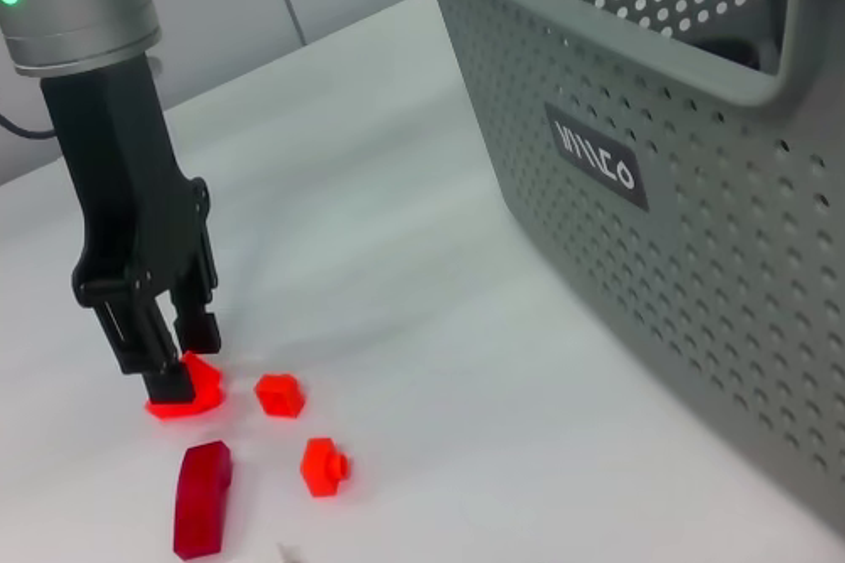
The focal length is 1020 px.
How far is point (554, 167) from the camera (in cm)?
36.5
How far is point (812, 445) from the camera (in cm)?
28.3
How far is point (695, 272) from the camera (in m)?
0.296
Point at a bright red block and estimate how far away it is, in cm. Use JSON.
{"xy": [204, 477], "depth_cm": 39.1}
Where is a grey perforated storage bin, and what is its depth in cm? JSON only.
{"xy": [688, 186], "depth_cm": 27.3}
